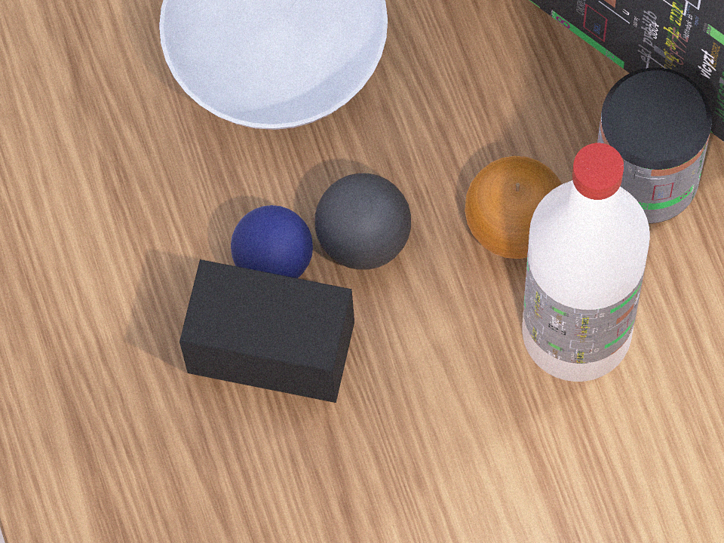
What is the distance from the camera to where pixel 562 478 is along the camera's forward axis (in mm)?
2019

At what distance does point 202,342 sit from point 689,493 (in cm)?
34.5

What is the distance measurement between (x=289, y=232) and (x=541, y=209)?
22.4cm

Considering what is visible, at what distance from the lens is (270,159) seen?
2.104 m

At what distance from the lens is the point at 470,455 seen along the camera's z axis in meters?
2.026

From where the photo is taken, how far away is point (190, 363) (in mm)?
2027

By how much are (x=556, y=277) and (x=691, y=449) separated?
22.0 cm

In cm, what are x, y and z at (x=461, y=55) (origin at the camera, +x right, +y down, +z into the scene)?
(7.1, -15.5, 212.8)

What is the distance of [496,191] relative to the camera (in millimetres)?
2024

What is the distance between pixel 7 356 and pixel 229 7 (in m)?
0.301

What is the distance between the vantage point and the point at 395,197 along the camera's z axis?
6.667ft

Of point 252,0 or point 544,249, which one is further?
point 252,0

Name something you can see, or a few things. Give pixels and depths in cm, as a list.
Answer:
- ball (363, 221): 201.7 cm
- bottle (584, 270): 185.4 cm

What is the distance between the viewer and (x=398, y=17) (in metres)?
2.139

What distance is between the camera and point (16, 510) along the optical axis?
2021 millimetres

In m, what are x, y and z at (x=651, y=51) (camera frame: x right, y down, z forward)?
(0.200, -0.152, 2.061)

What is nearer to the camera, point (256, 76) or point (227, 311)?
point (227, 311)

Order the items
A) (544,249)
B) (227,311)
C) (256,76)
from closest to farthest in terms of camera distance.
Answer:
(544,249), (227,311), (256,76)
